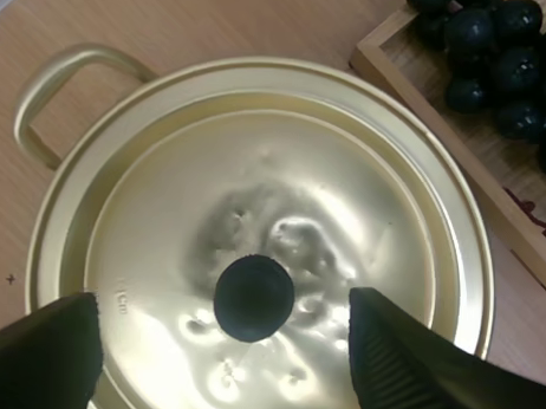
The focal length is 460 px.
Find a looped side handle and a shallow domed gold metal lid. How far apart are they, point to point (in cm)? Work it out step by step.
Looped side handle: at (62, 66), depth ≈ 15.6 cm
Shallow domed gold metal lid: at (285, 161), depth ≈ 17.1 cm
Gap across the image ≈ 8.2 cm
Depth gap = 17.1 − 15.6 = 1.5 cm
Straight-line distance = √(gap across the image² + depth gap²) = √(8.2² + 1.5²) = 8.3 cm
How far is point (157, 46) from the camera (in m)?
0.249
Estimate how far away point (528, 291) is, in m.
0.239
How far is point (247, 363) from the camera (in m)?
0.167
